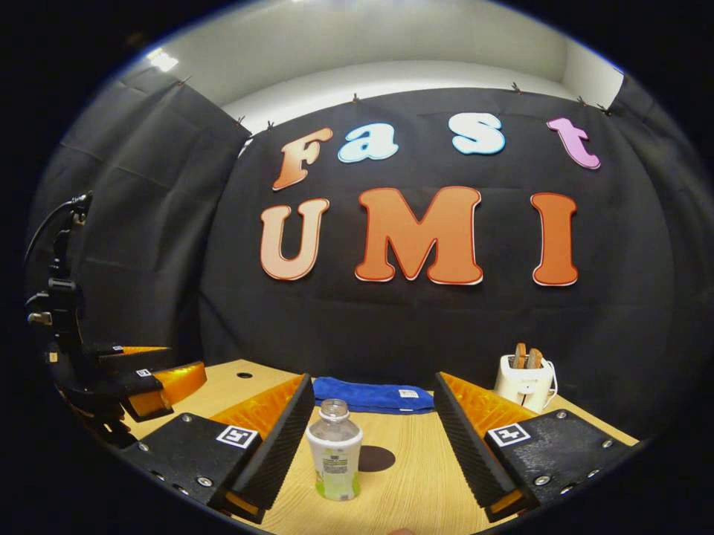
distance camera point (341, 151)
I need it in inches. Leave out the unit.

34.9

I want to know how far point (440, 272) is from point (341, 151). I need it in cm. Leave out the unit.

68.8

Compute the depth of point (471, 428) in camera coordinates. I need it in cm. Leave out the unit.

6.8

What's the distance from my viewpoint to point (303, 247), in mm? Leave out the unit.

808

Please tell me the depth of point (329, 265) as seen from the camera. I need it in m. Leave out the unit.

0.755

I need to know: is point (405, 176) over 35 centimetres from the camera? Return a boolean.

True

